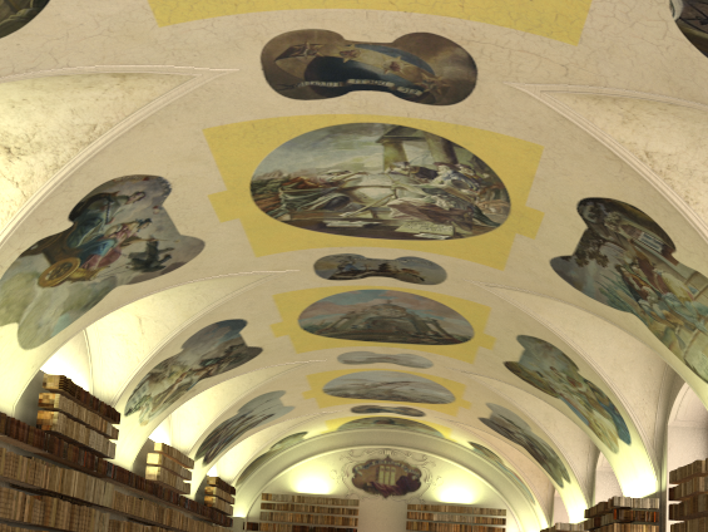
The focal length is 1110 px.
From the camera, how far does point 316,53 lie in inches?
492

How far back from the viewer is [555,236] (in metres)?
16.4

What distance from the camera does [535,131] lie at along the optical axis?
44.2 feet

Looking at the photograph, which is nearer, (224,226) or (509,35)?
(509,35)

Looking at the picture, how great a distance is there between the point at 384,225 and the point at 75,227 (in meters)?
5.09

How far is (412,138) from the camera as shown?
14561mm

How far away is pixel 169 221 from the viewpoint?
1649 centimetres

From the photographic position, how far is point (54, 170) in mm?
13734

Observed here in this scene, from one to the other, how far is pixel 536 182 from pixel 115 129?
216 inches

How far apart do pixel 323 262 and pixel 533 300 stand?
3840 millimetres

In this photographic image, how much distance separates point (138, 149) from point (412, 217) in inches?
198

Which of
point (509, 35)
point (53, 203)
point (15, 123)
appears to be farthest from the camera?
point (53, 203)

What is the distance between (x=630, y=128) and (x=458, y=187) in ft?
11.9

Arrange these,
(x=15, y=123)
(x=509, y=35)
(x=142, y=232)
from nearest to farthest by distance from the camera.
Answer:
(x=509, y=35) → (x=15, y=123) → (x=142, y=232)

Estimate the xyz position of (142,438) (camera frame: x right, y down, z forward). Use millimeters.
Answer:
(-4772, 3876, 24796)

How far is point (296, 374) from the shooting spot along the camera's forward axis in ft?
94.3

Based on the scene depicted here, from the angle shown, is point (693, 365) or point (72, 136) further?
point (693, 365)

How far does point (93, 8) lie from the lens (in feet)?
36.0

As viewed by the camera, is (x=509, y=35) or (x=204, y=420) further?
(x=204, y=420)

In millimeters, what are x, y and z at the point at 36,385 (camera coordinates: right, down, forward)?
(-5332, 2012, 18600)

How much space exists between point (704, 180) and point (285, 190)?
6089 millimetres

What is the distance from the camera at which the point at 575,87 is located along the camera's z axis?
1210 centimetres

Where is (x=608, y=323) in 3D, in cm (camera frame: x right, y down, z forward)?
(462, 104, 2014)
